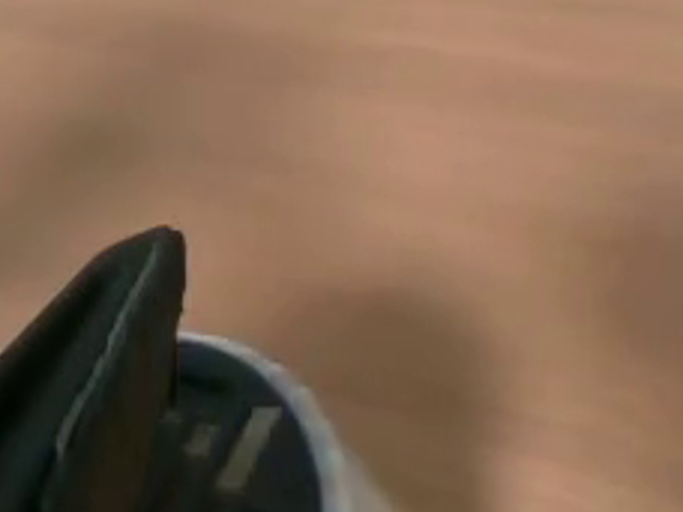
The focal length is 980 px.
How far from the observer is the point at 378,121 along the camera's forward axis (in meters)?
0.667

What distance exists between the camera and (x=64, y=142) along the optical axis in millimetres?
751

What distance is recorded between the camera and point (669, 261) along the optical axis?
1.710ft

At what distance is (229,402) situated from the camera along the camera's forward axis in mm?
298

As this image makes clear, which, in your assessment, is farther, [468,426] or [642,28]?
[642,28]

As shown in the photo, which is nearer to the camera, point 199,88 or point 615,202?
point 615,202

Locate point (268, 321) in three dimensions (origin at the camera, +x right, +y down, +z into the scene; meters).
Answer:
(-0.041, 0.039, 0.581)

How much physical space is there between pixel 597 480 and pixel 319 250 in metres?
0.230

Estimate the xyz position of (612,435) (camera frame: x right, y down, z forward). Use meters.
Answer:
(0.133, 0.089, 0.468)

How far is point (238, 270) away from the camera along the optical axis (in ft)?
2.014

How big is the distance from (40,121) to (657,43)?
1.498ft

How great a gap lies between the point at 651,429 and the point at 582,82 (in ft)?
0.859

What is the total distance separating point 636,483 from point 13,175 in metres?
0.500

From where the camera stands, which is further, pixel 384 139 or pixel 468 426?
pixel 384 139

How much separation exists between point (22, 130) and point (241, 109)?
0.176 m

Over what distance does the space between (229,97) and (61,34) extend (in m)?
0.198

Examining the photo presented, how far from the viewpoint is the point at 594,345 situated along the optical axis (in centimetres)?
50.3

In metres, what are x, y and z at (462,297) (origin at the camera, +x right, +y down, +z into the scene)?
(0.069, 0.024, 0.549)

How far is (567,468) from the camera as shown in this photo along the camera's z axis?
1.522ft

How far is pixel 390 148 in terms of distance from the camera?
0.646 m

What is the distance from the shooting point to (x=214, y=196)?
66.5 centimetres
